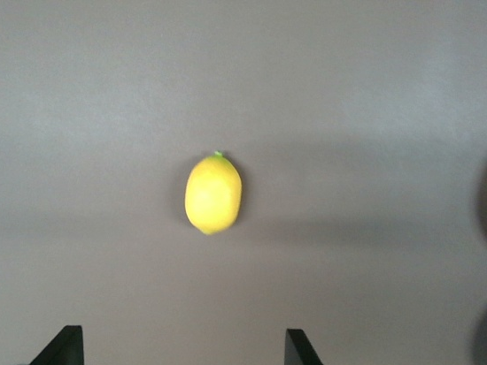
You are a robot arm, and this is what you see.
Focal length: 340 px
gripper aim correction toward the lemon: Right: 0.02 metres, up: 0.06 metres.
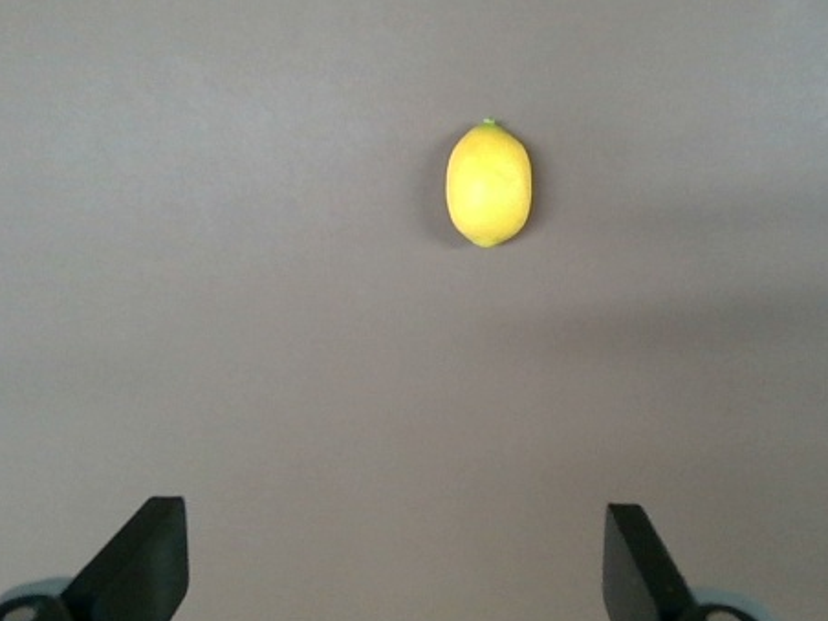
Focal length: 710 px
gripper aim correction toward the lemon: Right: 0.04 metres, up: 0.09 metres.
